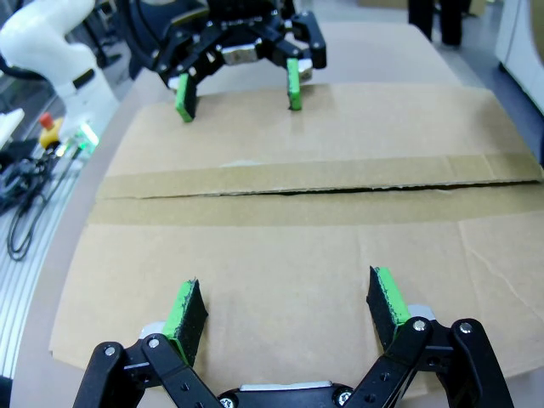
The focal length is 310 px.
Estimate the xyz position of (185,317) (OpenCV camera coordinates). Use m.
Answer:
(-0.034, 0.042, 0.115)

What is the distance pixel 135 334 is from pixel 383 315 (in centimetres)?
12.5

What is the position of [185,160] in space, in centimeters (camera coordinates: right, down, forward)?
(-6.4, -3.7, 22.2)

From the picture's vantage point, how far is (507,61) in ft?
6.232

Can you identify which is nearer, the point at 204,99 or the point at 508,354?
the point at 508,354

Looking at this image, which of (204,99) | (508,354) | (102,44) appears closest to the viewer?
(508,354)

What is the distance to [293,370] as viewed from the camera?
0.129m

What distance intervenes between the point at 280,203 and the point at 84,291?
13.7 centimetres

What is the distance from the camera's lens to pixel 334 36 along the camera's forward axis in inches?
21.35

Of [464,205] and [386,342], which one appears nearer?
[386,342]

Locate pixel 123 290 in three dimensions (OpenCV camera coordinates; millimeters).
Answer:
(-87, 47, 165)

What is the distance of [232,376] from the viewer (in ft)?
0.429

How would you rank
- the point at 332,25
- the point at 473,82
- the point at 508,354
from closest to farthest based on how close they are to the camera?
1. the point at 508,354
2. the point at 332,25
3. the point at 473,82

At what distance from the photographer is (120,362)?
8.4 centimetres

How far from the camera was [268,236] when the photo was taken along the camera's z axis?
0.571ft

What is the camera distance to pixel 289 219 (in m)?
0.179

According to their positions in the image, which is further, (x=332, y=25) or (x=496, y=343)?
(x=332, y=25)

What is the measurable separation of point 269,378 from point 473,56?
10.533 feet

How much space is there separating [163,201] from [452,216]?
0.185 metres

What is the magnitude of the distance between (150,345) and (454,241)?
0.159 meters

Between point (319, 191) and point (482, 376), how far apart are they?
0.463ft

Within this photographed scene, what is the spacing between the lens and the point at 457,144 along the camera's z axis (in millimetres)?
193

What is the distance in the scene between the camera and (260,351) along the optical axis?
5.37 inches
